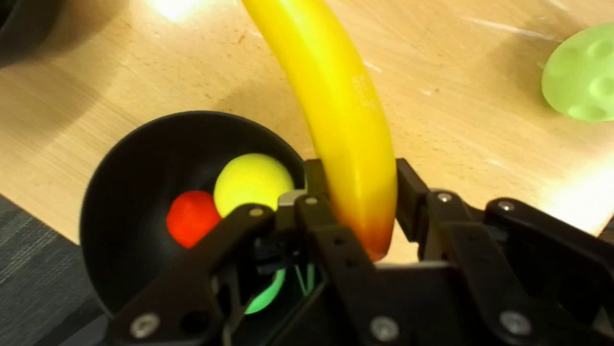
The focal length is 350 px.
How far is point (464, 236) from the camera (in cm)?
10.0
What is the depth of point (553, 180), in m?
0.275
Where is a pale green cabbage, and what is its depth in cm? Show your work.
Location: (583, 77)
Endpoints: (577, 32), (577, 119)
Span in pixels = 119 - 32 = 87 px
Physical span ≈ 6.0 cm
Distance from the camera = focal length * physical span / span in pixels = 350 * 6.0 / 87 = 24.1 cm
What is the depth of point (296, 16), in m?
0.144
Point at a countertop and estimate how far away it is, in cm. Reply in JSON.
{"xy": [469, 120], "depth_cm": 28.4}
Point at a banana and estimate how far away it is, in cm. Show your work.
Location: (343, 110)
Endpoints: (310, 130), (379, 99)
Span in pixels = sqrt((379 - 310)^2 + (130 - 99)^2) = 76 px
Physical span ≈ 3.3 cm
Distance from the camera = focal length * physical span / span in pixels = 350 * 3.3 / 76 = 15.2 cm
